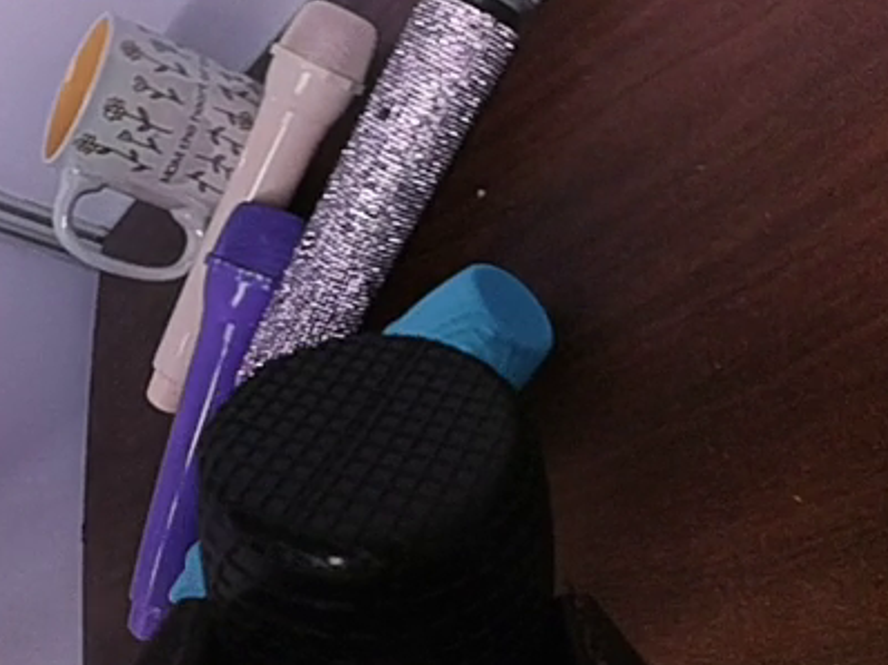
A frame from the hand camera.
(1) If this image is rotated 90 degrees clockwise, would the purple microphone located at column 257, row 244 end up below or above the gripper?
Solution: above
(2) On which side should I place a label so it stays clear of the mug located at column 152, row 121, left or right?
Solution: right
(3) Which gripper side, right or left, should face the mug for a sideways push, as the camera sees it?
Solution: left
